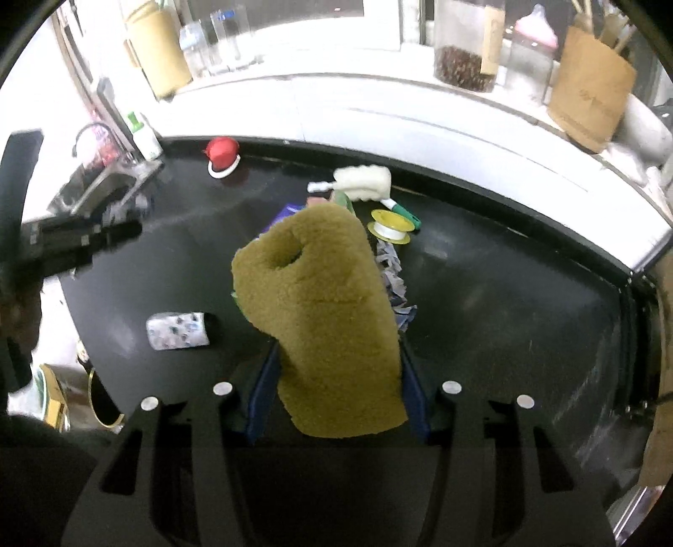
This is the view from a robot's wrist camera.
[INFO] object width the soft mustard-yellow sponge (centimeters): 5
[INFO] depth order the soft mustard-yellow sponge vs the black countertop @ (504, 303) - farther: black countertop
